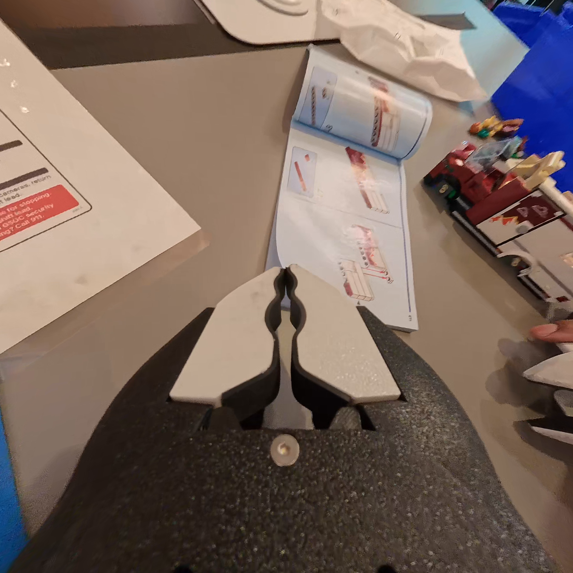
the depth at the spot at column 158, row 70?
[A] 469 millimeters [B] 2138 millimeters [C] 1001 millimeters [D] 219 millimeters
[D] 219 millimeters
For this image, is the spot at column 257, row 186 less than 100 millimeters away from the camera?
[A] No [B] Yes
[A] No
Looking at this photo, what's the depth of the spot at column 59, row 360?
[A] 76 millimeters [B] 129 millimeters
[B] 129 millimeters
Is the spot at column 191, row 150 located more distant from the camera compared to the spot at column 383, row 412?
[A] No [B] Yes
[B] Yes
